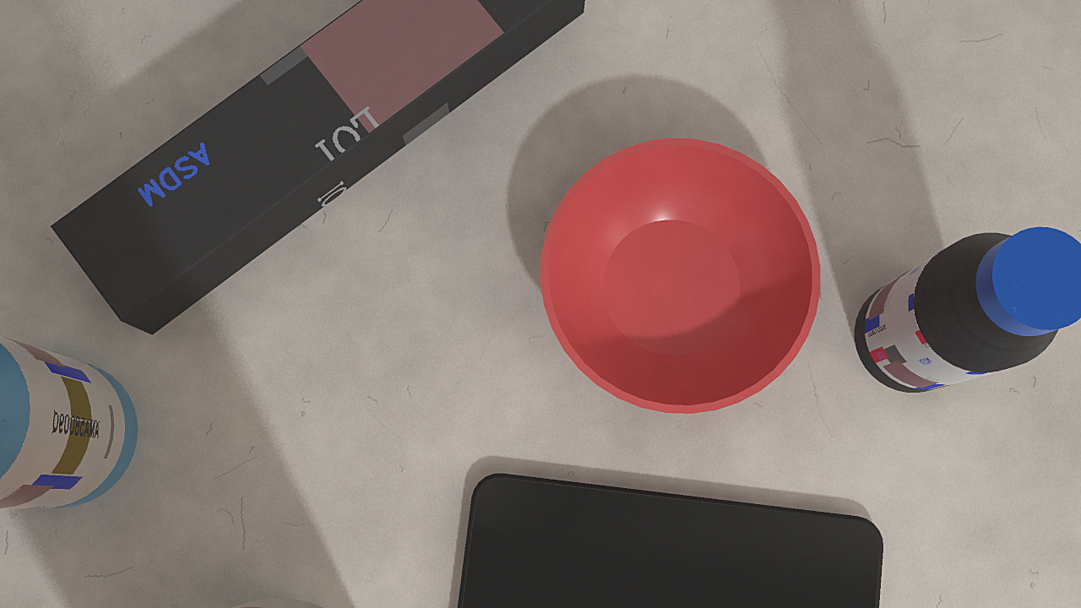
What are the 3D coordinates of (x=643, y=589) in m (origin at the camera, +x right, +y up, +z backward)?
(0.038, -0.104, -0.442)

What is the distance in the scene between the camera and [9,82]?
1.576 feet

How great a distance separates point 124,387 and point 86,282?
44 millimetres

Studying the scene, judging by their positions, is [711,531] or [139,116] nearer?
[711,531]

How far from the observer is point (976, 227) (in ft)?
1.556

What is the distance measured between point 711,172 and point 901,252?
0.274 ft

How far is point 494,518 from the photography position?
44.6 centimetres

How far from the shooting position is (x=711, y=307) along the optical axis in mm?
464

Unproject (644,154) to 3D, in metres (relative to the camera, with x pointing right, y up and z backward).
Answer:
(0.039, 0.055, -0.448)

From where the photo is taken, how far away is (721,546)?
0.445m

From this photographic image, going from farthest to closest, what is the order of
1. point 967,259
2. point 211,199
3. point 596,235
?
point 596,235, point 211,199, point 967,259

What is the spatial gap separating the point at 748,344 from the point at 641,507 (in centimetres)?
7.3

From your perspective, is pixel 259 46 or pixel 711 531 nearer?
pixel 711 531

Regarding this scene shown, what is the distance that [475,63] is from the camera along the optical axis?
1.477 feet

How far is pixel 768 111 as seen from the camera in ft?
1.579

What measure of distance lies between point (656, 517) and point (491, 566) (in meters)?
0.063

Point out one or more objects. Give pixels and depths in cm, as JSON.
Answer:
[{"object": "bottle", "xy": [971, 309], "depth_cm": 36.4}]

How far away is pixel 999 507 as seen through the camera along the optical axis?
45.7 cm
